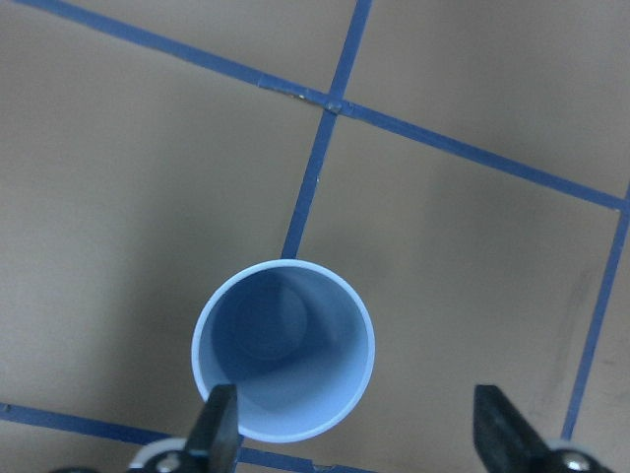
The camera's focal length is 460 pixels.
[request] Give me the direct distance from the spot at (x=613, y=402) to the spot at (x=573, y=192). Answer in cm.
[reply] ~16.7 cm
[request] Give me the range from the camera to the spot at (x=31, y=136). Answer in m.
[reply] ~0.274 m
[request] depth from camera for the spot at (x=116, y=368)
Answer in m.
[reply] ~0.286 m
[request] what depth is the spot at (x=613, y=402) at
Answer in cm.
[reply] ~35.3 cm
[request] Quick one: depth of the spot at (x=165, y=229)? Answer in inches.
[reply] ~11.4 in
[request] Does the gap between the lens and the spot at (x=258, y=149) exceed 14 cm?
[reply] Yes
